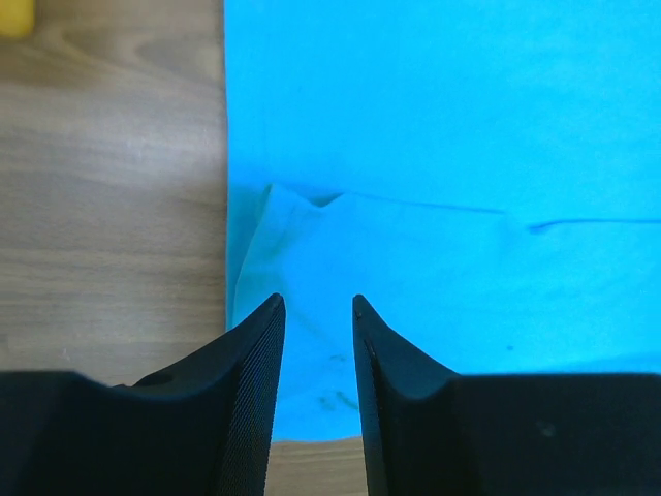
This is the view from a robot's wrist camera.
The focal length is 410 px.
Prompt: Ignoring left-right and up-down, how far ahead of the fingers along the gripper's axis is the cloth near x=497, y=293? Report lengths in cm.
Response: 5.1

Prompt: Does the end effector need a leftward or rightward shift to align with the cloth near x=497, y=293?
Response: right

